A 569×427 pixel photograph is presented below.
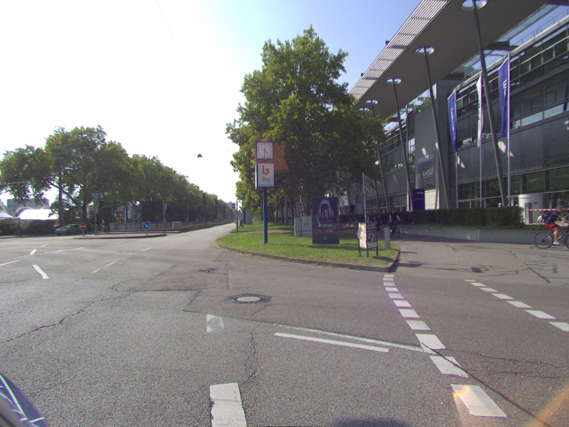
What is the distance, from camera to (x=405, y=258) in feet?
42.4

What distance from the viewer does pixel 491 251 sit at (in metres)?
14.1

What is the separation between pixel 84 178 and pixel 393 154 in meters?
53.3

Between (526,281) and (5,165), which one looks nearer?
(526,281)

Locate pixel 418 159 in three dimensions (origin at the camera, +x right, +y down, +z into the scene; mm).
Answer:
(18922, -7436, 49779)

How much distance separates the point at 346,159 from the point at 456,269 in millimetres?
18139

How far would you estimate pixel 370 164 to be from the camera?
29.7 m

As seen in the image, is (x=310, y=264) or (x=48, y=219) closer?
(x=310, y=264)

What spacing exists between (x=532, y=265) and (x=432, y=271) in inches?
124

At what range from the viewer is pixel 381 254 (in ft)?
42.4

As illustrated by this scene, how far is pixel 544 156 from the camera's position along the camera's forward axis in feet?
98.5

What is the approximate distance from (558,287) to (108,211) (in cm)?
7454

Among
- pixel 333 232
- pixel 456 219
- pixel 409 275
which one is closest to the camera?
pixel 409 275

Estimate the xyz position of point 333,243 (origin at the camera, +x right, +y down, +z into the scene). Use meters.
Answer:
(2.54, 1.49, 18.16)

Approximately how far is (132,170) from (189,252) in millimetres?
46733

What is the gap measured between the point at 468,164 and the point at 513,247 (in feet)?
95.6

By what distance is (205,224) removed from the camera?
71171 millimetres

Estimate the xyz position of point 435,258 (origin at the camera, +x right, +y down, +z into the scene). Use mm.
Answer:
(5497, 1583, 12798)

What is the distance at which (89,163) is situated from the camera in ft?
185

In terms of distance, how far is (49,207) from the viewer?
56.9 meters

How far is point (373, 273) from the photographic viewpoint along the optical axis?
1023 centimetres

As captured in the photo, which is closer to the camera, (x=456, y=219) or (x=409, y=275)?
(x=409, y=275)

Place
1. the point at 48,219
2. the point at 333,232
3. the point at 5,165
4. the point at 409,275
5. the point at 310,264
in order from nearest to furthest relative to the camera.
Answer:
the point at 409,275 < the point at 310,264 < the point at 333,232 < the point at 5,165 < the point at 48,219
